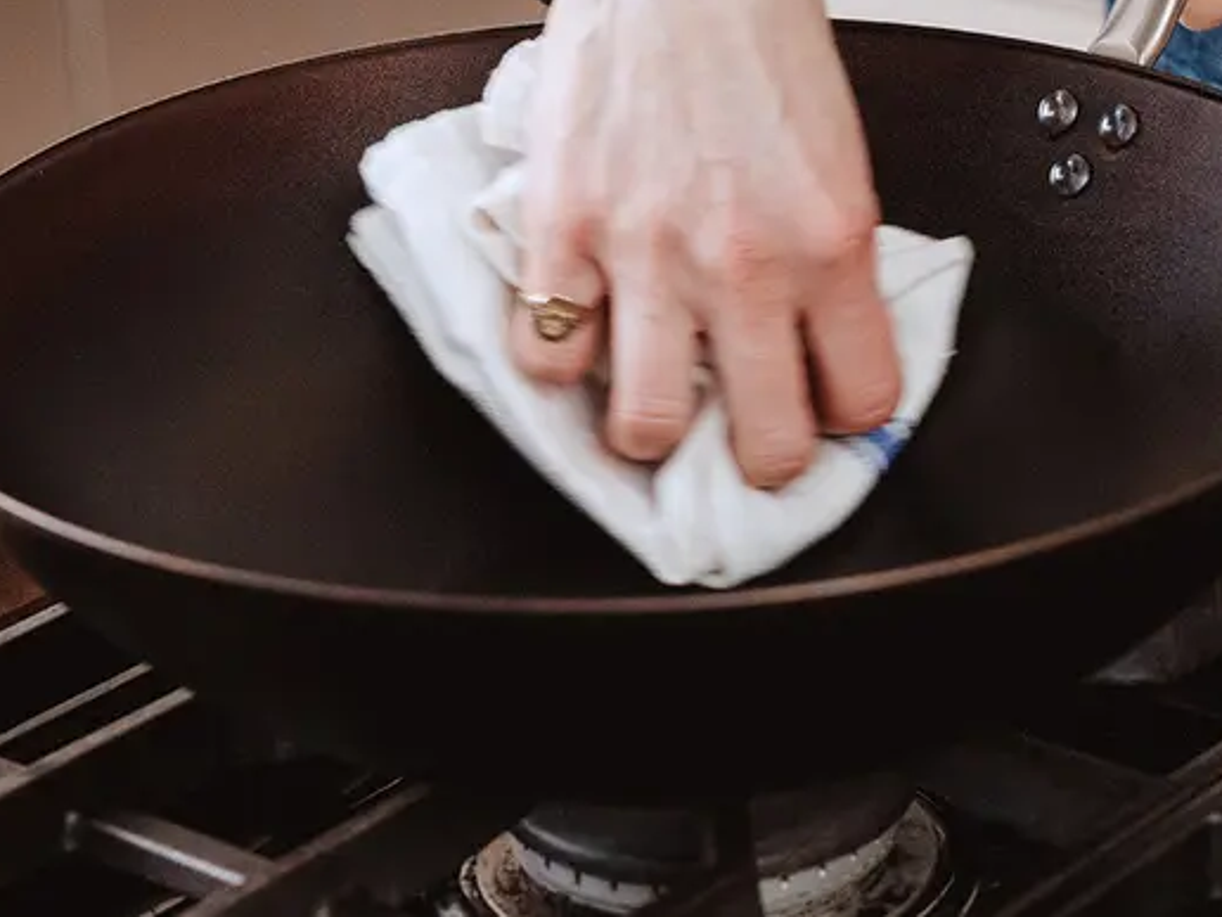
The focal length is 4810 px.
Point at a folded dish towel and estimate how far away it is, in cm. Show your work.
Pixel: (560, 422)
Edge pixels: (370, 204), (863, 496)
Apparent size = sqrt((863 - 370)^2 + (496 - 204)^2) = 573 px
Physical size ≈ 13.2 cm
Depth = focal length * physical size / apparent size = 4810 * 13.2 / 573 = 110.8 cm
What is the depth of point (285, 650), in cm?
93.4
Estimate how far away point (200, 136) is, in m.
1.157
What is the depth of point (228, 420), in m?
1.132
